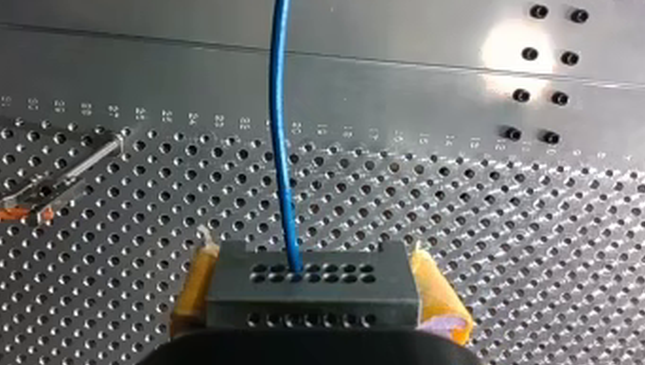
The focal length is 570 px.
- How far is the spot at x=97, y=42 from where the picture was taken (centimetres)? Leave out the unit.
= 41.4
- What's the depth of the spot at x=627, y=275 in this frame (centimetres)? Leave out the unit.
= 48.8
- Which object, the spot at x=72, y=356 or the spot at x=190, y=65, has more distance to the camera?
= spot at x=72, y=356
